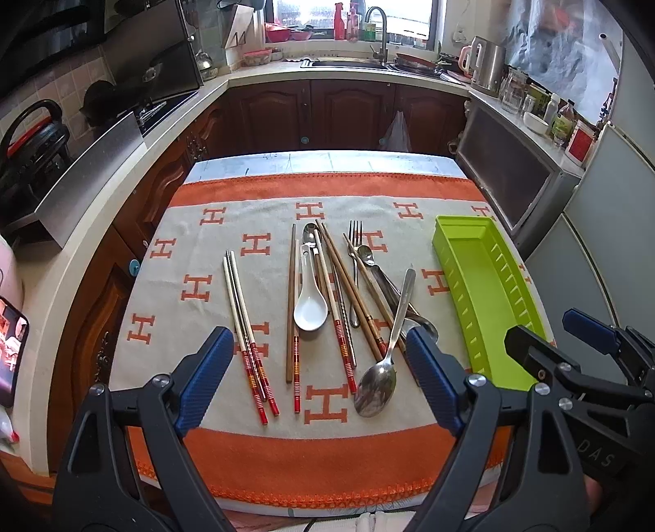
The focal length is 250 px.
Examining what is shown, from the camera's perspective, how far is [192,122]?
2.027 ft

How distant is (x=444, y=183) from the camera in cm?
48.5

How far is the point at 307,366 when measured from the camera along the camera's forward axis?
26.8 centimetres

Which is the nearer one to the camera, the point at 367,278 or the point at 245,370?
the point at 245,370

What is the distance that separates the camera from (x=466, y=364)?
0.257 m

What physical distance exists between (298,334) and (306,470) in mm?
163

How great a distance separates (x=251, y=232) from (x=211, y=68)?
103.1cm

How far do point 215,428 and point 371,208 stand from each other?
40.5 cm

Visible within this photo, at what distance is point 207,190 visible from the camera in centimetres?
46.6

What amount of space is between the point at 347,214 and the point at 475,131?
929mm

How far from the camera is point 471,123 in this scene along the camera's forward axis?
0.888 metres

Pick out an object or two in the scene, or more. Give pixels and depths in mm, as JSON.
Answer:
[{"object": "empty lime-green tray", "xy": [487, 295], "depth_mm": 316}, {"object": "large steel spoon", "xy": [379, 387], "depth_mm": 237}, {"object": "fork", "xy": [354, 240], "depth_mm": 382}, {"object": "white ceramic spoon", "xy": [310, 305], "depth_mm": 311}]

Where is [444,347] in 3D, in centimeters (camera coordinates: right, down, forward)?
(15.6, 11.3, 27.5)

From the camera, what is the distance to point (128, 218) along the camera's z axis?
0.407 meters

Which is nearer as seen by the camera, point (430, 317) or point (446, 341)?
point (446, 341)

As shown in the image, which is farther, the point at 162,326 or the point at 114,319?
the point at 114,319

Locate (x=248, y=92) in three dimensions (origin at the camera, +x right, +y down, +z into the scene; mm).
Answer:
(-306, -697, 869)

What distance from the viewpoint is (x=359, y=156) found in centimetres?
54.5
